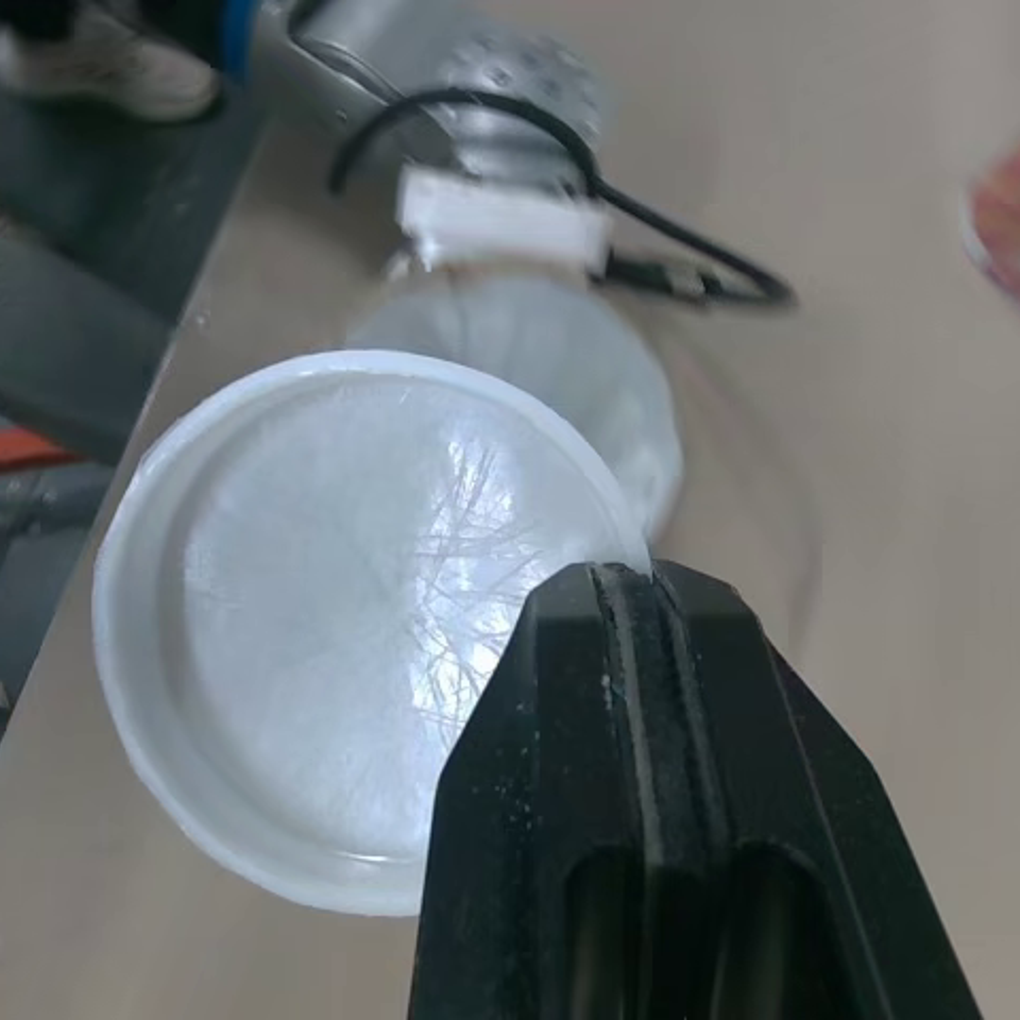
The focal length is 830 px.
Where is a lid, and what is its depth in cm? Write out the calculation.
Position in the image: (298, 638)
Edge pixels: (183, 829), (489, 377)
Apparent span = sqrt((489 - 183)^2 + (829 - 377)^2) = 546 px
Real span ≈ 6.8 cm
Distance from the camera = focal length * real span / apparent span = 830 * 6.8 / 546 = 10.3 cm
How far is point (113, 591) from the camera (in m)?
0.10
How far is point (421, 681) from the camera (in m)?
0.11
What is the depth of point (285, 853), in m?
0.10
